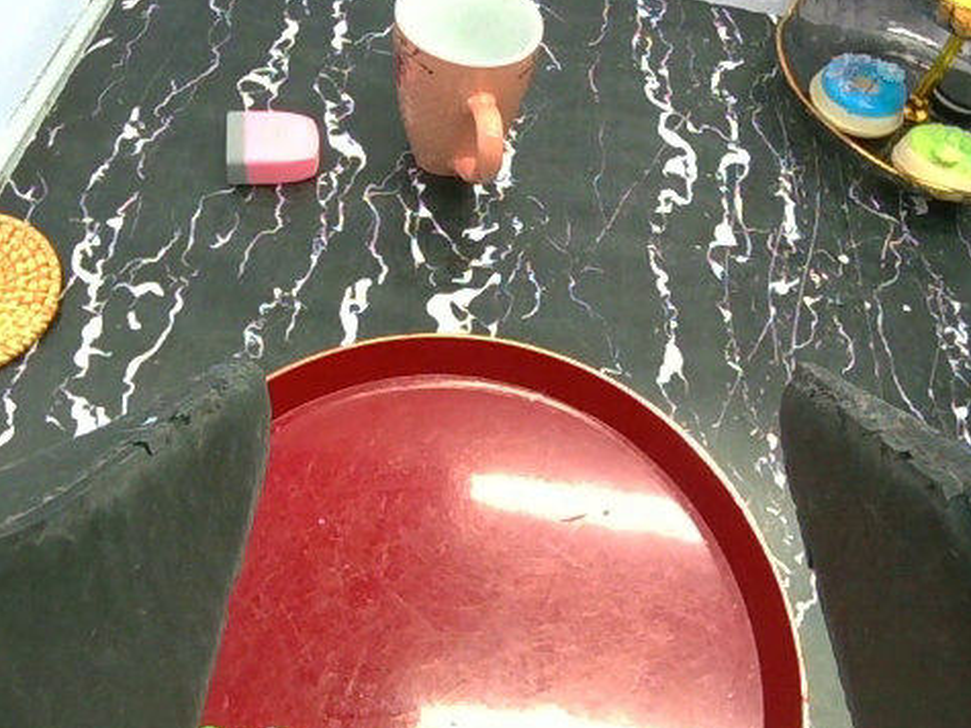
**Edge to edge, how wide is the pink pastry at [272, 148]? Answer in centimetres.**
It measures about 5.3 centimeters.

**How far do you reckon the red tray at [708, 493] is from the pink pastry at [272, 148]? Answer in centimetres.**
My estimate is 30.8 centimeters.

**between the pink pastry at [272, 148] and the red tray at [708, 493] which is further from camera**
The pink pastry is further away.

